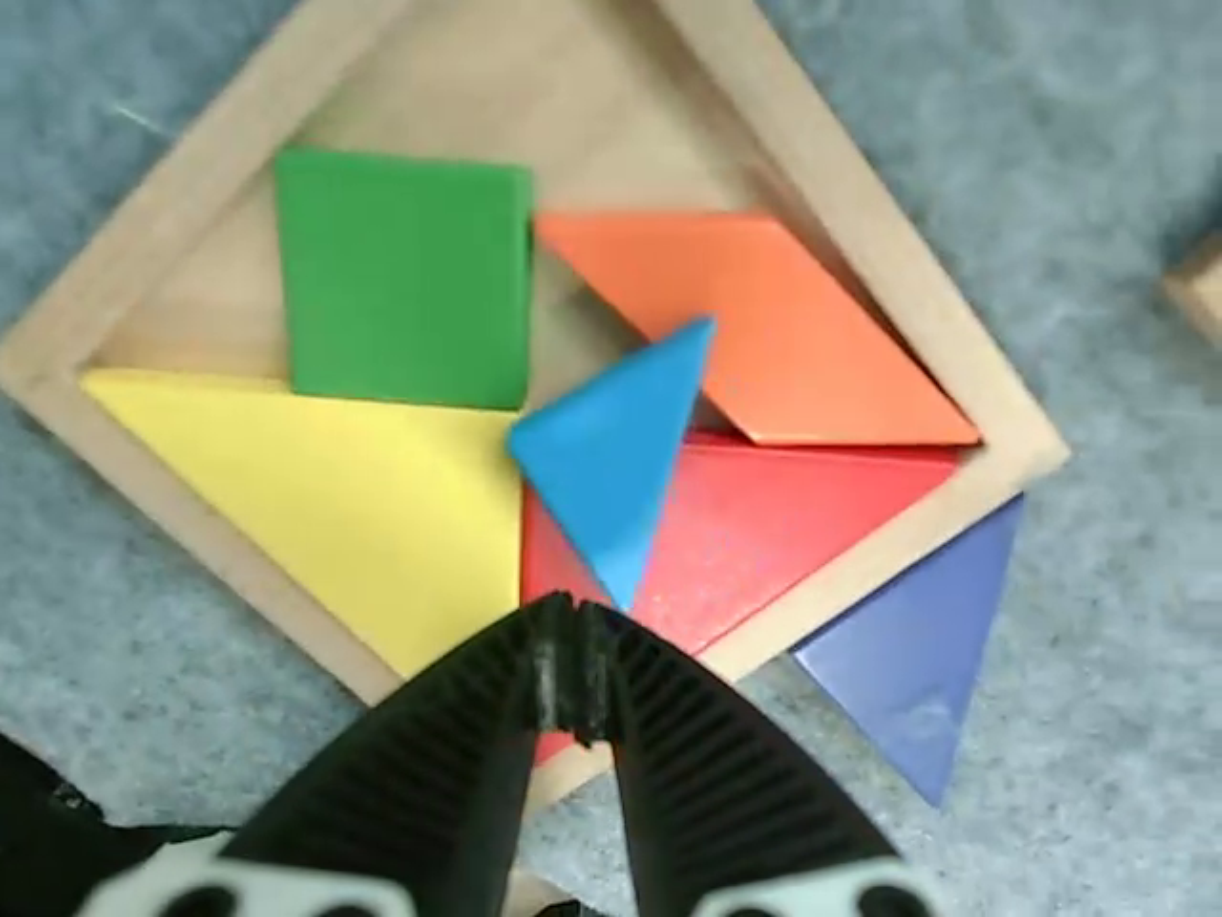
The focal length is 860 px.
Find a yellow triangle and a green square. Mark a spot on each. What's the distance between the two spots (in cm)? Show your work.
Yellow triangle: at (325, 495), depth ≈ 13.7 cm
Green square: at (405, 277), depth ≈ 12.4 cm
Difference across the image ≈ 3.6 cm
Depth difference = 13.7 - 12.4 = 1.3 cm
Straight-line distance = √(difference across the image² + depth difference²) = √(3.6² + 1.3²) = 3.8 cm
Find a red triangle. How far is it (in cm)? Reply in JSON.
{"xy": [764, 526], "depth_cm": 13.8}
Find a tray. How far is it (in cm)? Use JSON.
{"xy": [860, 213], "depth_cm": 12.2}
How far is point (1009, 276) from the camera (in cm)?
13.3
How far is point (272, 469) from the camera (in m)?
0.136
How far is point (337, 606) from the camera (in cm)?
14.6
